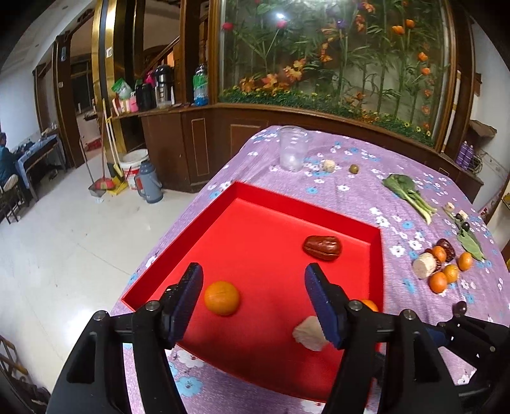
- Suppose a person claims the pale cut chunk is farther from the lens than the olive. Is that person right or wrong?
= wrong
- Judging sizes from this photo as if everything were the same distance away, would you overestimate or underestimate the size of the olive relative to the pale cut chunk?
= underestimate
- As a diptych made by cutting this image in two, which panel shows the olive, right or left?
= right
